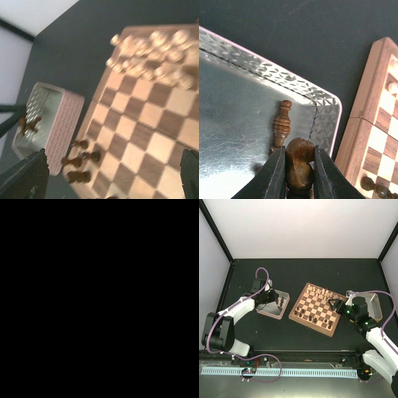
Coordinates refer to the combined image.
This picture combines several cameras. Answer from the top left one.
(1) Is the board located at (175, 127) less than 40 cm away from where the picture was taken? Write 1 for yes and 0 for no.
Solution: 1
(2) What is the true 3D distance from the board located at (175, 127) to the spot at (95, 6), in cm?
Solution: Approximately 42.2 cm
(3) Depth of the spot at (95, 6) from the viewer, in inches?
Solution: Approximately 20.2 in
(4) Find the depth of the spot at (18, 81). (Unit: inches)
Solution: Approximately 33.1 in
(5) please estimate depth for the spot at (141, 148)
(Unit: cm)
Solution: Approximately 24.1 cm
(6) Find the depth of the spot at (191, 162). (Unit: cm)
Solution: Approximately 8.1 cm
